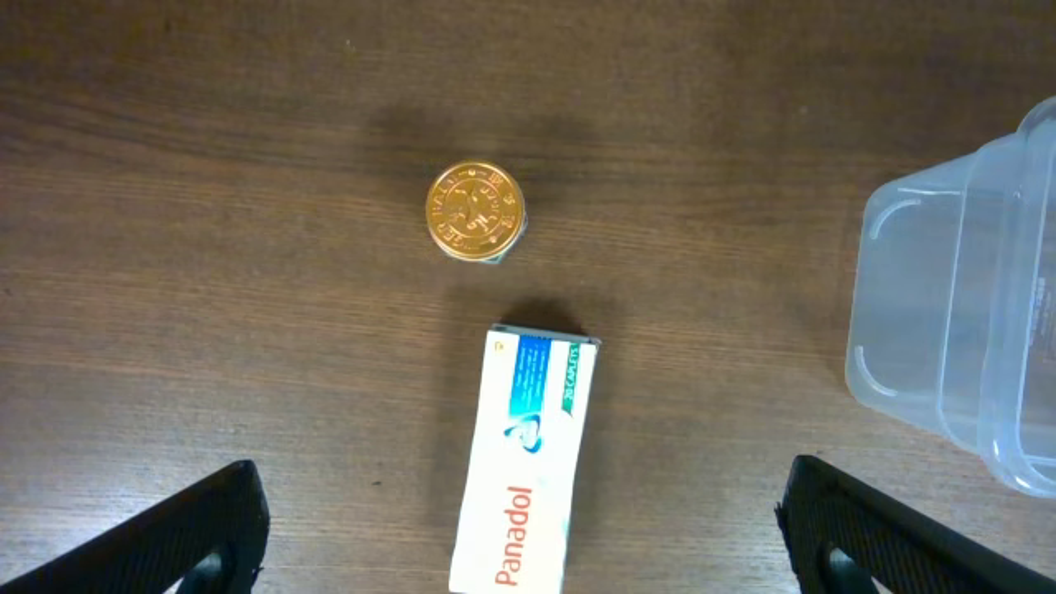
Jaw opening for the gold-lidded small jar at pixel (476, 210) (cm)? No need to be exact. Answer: Approx. 4cm
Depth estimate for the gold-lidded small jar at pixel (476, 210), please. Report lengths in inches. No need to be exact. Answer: Approx. 8in
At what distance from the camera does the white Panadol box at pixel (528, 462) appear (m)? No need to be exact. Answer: Approx. 0.23m
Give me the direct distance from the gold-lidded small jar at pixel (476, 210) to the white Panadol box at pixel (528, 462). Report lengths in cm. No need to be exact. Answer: Approx. 11cm
